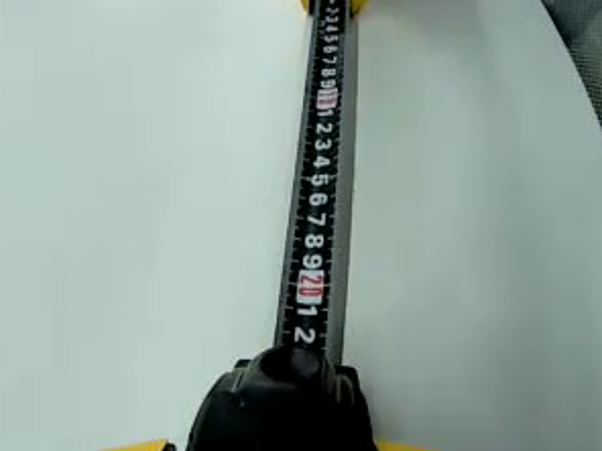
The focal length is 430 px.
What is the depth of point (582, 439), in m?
0.15
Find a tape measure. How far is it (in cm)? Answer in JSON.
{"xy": [316, 277], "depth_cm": 18.0}
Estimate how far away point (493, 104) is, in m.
0.22
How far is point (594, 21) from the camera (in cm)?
23.9
